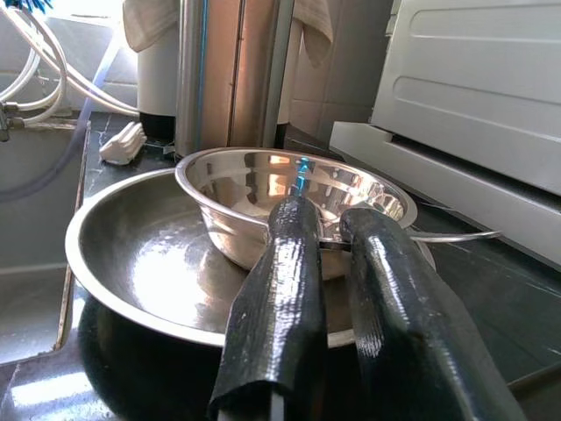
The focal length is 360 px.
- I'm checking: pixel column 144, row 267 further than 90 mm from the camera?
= yes
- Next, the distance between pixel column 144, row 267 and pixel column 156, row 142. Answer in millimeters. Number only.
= 271
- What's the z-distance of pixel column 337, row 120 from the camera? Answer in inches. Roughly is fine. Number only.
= 28
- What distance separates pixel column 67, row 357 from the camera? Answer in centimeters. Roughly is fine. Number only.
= 14
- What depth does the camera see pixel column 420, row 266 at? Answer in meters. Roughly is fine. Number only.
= 0.07
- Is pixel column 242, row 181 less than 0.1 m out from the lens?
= no
